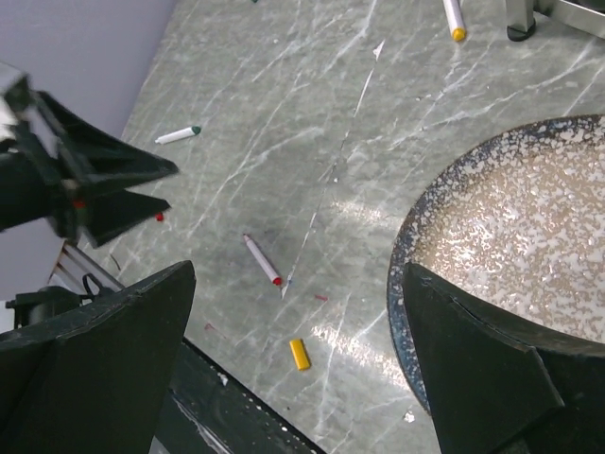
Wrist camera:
Input: Pulling the speckled round plate at pixel (x=509, y=224) to centre it in the picture: is the trailing edge its left or right side?
Output: right
Input: If you faced the camera, which of your ears, left or right, would be farther from the speckled round plate at pixel (x=509, y=224)?
Output: right
